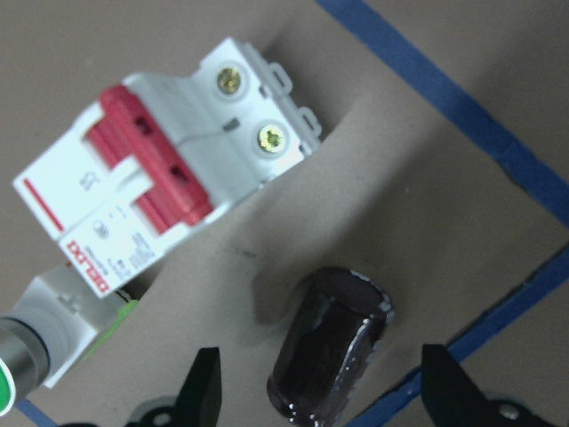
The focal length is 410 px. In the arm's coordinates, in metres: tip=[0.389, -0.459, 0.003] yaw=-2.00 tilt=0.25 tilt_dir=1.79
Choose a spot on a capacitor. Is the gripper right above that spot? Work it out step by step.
Capacitor: at (329, 348)
Spot straight below the gripper: (318, 362)
Offset right in the picture ≈ 0.006 m
Offset up in the picture ≈ 0.020 m
Picture right, in the arm's axes = (cos(yaw), sin(yaw)) = (cos(-2.00), sin(-2.00)) = (-0.416, -0.909)
Picture up, in the arm's axes = (-sin(yaw), cos(yaw)) = (0.909, -0.416)
Move = offset right × picture right + offset up × picture up = 0.006 × (-0.416, -0.909) + 0.020 × (0.909, -0.416) = (0.016, -0.014) m
Goal = tip + move = (0.389, -0.459) + (0.016, -0.014) = (0.405, -0.473) m
Length of the move = √(0.016² + (-0.014)²) = 0.021 m
Lined up (within 0.02 m)? 0.021 ≥ 0.02, so no
